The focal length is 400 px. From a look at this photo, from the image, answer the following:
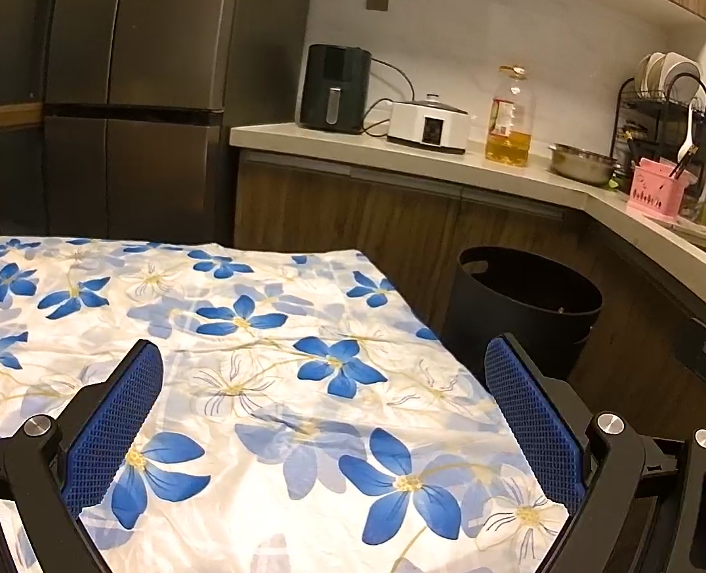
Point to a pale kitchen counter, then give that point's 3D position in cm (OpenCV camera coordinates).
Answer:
[395,153], at (11.0, -32.9, 95.3)

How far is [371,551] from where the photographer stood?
0.763 ft

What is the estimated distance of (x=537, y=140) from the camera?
1.370 metres

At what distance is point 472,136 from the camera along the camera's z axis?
55.22 inches

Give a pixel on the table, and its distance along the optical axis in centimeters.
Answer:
[212,339], 39.3 centimeters

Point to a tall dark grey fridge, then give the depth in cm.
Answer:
(172, 12), 76.0 cm

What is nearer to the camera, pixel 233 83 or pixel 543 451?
pixel 543 451

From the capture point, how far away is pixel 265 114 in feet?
3.890

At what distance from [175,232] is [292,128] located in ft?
1.606

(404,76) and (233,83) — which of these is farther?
(404,76)

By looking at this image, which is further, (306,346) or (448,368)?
(448,368)

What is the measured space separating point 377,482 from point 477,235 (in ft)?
2.763

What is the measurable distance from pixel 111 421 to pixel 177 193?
3.357 ft

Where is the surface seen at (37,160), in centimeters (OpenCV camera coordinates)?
(-111.2, -40.7, 103.1)

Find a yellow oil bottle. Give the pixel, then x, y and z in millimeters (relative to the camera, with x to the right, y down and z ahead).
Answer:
[510, 120], at (529, -527, 1161)

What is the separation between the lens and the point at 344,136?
1151 mm

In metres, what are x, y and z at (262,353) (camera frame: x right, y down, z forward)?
(-0.089, 0.068, 0.389)

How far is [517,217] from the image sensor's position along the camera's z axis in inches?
38.53

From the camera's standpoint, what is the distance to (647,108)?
1.124m

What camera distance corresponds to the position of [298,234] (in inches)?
43.25

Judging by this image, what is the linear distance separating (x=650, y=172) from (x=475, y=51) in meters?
0.829
